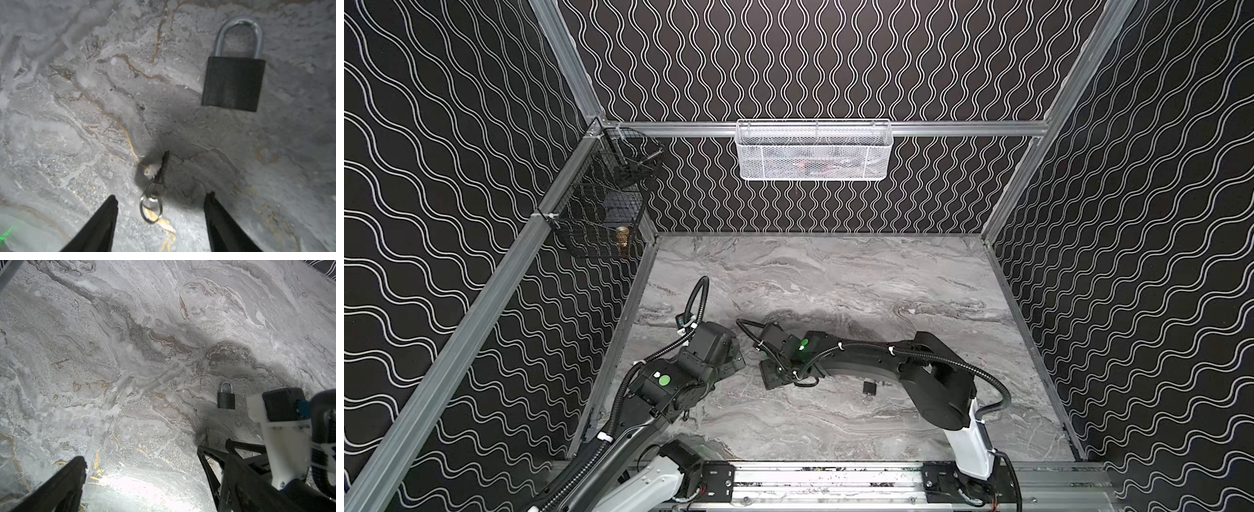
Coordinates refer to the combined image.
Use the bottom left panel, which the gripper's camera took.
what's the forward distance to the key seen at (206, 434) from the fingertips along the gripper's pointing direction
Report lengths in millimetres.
About 138 mm.
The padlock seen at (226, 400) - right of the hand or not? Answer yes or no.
yes
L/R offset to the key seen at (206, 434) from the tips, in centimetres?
9.4 cm to the right or so.
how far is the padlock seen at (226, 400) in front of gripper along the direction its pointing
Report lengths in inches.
Roughly 6.6 in ahead of the tips.
